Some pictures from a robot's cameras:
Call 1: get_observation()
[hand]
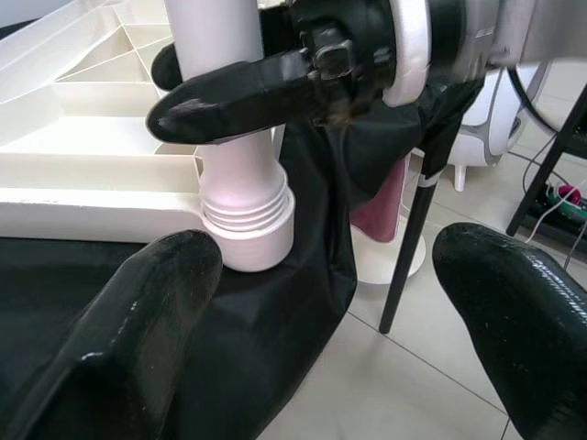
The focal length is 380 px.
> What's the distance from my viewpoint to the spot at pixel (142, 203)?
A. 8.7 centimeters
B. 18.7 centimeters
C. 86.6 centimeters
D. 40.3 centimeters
B
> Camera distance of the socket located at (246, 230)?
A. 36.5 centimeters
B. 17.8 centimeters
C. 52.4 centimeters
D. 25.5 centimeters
B
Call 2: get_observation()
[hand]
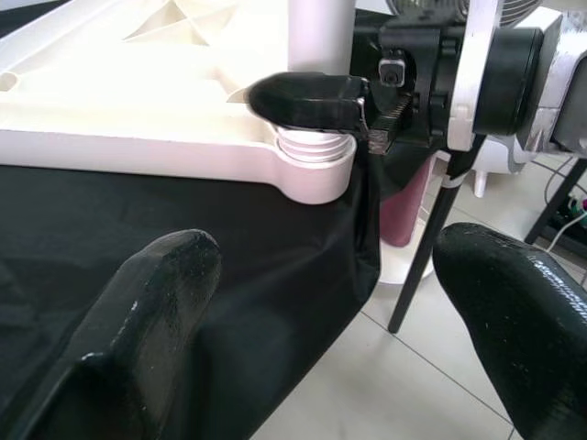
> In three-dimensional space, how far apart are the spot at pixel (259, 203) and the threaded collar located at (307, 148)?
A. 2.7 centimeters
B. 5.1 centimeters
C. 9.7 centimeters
B
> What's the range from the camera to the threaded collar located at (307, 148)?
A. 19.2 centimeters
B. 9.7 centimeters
A
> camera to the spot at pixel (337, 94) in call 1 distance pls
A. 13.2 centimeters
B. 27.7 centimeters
A
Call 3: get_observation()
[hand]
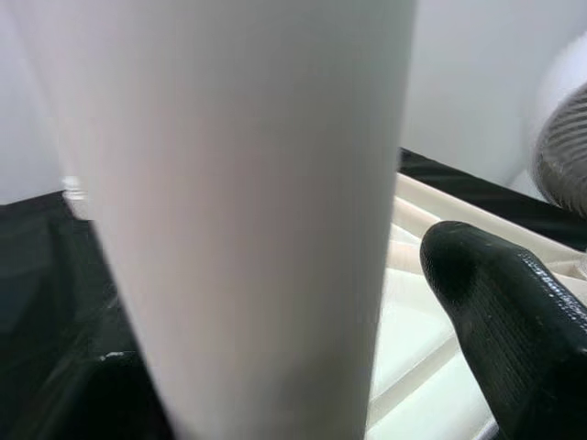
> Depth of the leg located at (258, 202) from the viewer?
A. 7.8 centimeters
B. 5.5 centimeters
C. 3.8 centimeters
B
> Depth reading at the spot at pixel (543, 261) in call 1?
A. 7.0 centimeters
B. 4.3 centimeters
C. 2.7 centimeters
A
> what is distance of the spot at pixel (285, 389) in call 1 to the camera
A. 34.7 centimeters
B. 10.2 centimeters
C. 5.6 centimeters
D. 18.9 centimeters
D
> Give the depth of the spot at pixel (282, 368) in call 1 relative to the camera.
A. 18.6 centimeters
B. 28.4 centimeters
A
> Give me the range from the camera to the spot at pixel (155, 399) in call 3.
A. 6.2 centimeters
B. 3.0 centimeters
A
